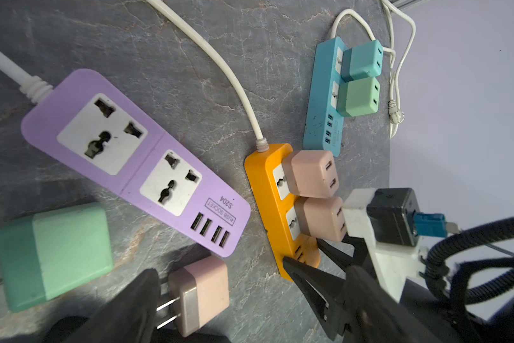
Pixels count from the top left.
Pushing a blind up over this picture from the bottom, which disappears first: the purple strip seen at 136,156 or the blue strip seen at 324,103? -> the purple strip
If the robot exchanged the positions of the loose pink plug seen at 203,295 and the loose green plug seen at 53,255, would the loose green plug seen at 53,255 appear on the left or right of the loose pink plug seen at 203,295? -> right
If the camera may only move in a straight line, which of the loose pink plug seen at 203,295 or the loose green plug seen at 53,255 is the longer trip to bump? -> the loose pink plug
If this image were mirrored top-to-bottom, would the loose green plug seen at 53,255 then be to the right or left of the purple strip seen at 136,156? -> left
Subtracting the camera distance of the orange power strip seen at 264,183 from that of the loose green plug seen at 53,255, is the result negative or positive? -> negative
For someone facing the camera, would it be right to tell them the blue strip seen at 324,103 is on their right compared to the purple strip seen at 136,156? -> no
